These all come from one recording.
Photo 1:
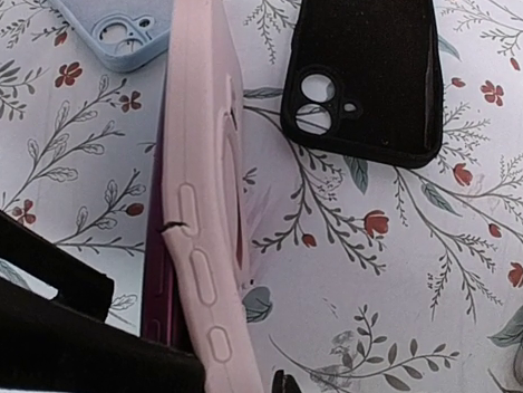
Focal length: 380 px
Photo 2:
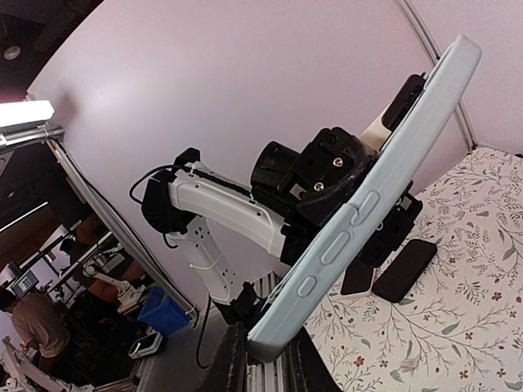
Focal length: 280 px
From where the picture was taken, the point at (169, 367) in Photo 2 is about sixty-seven centimetres away.
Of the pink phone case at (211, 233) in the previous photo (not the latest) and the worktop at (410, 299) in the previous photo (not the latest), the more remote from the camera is the worktop.
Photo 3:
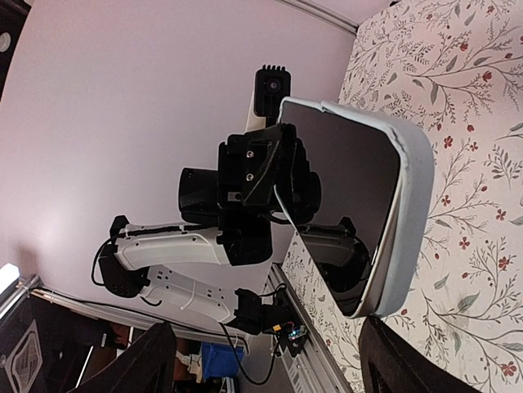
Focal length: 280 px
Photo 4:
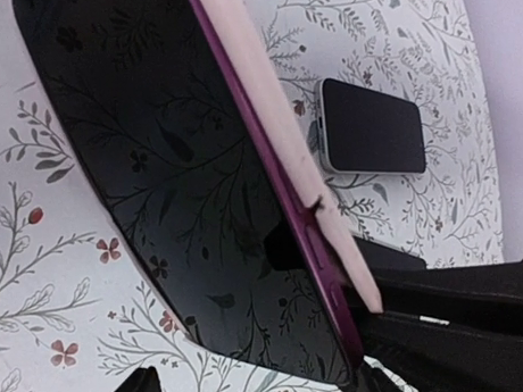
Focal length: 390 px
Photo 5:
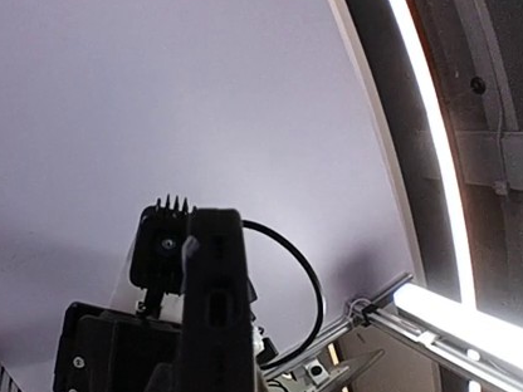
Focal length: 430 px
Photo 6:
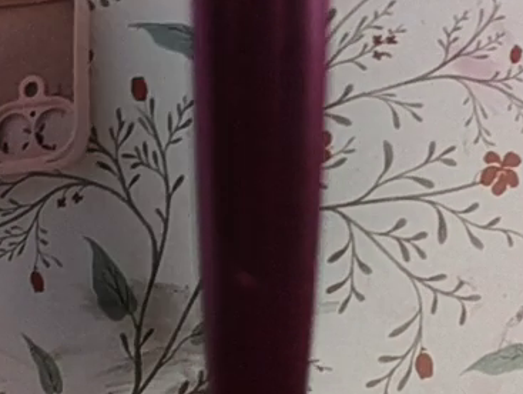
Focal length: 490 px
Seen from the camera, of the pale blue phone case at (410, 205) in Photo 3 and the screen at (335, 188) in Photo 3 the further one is the screen.
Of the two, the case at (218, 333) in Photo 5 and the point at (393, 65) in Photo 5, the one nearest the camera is the case at (218, 333) in Photo 5.
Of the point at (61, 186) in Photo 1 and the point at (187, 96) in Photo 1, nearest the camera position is the point at (187, 96) in Photo 1.
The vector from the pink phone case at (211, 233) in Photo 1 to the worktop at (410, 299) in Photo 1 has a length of eleven centimetres.
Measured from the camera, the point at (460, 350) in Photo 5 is sixty-nine centimetres away.
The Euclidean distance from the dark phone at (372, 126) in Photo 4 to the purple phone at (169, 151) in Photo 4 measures twenty-four centimetres.
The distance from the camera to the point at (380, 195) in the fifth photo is ninety-seven centimetres.
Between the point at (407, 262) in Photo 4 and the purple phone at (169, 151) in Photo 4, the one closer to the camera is the purple phone at (169, 151) in Photo 4.
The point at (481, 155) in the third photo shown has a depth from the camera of twenty-five centimetres.
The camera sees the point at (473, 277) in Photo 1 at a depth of fifteen centimetres.
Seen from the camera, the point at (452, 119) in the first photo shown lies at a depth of eighteen centimetres.
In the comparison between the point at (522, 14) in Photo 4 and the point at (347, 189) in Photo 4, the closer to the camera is the point at (347, 189) in Photo 4.
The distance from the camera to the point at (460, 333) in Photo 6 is seventeen centimetres.
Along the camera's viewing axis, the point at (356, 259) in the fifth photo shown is ninety-six centimetres out.
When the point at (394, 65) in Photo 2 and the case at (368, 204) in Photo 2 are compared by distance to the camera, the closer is the case at (368, 204) in Photo 2.
